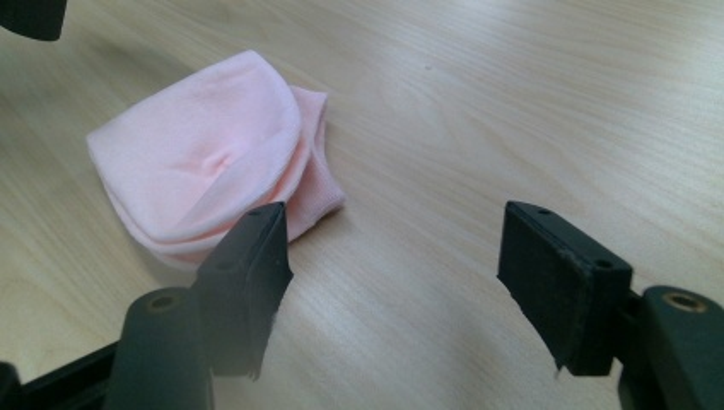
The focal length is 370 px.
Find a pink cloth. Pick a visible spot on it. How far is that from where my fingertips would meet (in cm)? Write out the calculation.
Where the fingertips would meet: pixel (390, 226), depth ≈ 11.2 cm
Pink cloth: pixel (209, 151), depth ≈ 15.1 cm
Ahead = object depth − fingertip depth = 15.1 − 11.2 = 3.9 cm
Right of the fingertips ≈ -7.1 cm
Down from the fingertips ≈ -2.8 cm
Distance = √(ahead² + right² + down²) = √(3.9² + (-7.1)² + (-2.8)²) = 8.6 cm
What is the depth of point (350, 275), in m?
0.135
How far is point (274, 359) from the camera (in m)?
0.118
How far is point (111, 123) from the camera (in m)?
0.152
